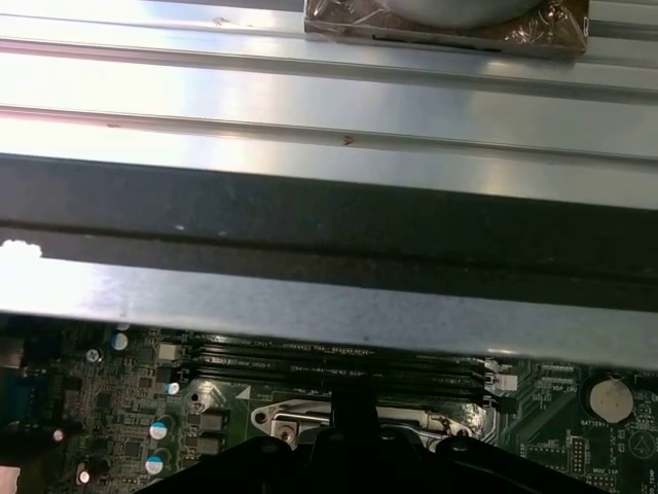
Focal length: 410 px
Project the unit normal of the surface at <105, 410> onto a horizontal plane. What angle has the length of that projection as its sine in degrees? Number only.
1

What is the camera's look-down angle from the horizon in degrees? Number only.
86

